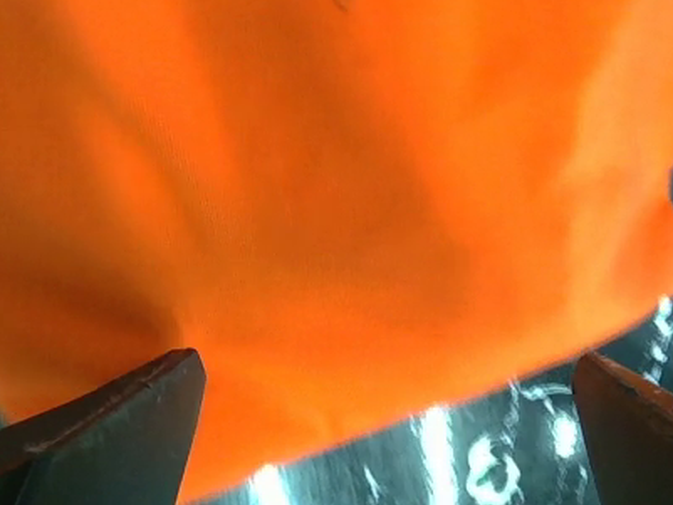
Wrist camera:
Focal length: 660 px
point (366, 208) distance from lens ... 16.1 cm.
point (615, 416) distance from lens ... 12.1 cm.
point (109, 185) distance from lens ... 14.0 cm.
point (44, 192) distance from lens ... 13.7 cm.
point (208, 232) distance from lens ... 15.1 cm.
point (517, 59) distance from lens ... 15.9 cm.
